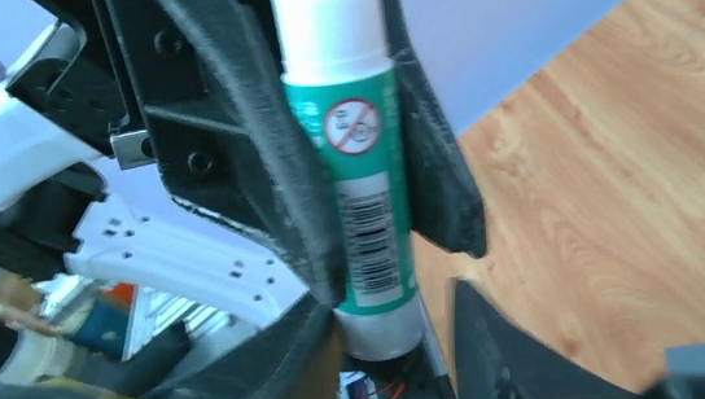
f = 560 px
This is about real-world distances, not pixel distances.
the spot at pixel x=417, y=356 ↔ the spot at pixel x=257, y=340 distance: 49.2 cm
the spot at pixel x=290, y=294 ↔ the spot at pixel x=201, y=240 distance: 8.9 cm
the spot at pixel x=653, y=201 ↔ the spot at pixel x=135, y=16 distance: 47.9 cm
